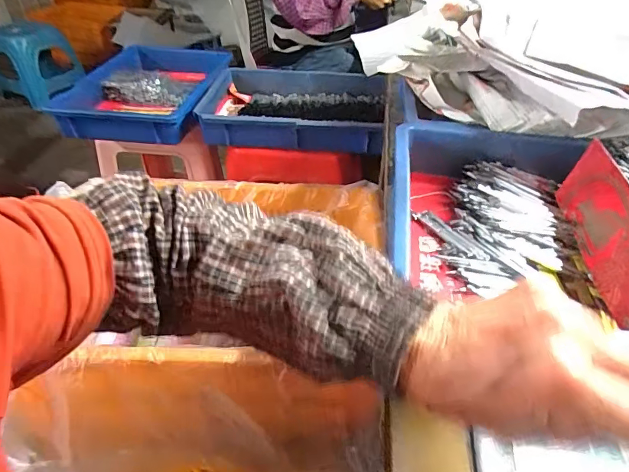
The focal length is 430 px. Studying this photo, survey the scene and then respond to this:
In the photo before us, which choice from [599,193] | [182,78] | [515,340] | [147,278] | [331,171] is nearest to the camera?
[515,340]

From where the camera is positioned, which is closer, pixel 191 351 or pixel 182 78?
pixel 191 351

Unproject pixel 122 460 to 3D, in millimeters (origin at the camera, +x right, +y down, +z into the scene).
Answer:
(-243, 285, 565)

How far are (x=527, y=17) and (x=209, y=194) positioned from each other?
19.26 inches

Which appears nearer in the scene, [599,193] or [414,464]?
[414,464]

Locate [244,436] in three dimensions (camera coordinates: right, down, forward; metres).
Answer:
(-0.094, 0.271, 0.593)

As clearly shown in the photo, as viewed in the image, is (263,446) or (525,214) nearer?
(525,214)

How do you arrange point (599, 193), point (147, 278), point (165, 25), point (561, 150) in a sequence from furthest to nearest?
point (165, 25) > point (561, 150) > point (599, 193) > point (147, 278)

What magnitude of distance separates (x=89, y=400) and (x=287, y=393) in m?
0.230

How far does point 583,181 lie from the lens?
43.6cm

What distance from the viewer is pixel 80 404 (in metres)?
0.519

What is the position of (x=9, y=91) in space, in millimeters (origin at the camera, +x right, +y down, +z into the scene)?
(-1525, -725, 2217)

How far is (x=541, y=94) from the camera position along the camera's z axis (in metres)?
0.437

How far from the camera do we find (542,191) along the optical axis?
47.7 centimetres

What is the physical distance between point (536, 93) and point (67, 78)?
2.260 m

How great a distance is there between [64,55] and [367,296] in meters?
2.606

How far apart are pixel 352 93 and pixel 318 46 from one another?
0.294 meters

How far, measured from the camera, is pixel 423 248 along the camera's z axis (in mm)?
439

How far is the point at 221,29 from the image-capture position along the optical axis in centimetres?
236.7

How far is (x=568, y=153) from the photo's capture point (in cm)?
46.6

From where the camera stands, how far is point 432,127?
0.478 meters

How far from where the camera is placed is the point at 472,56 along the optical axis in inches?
18.32

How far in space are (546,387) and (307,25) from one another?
1.153 metres
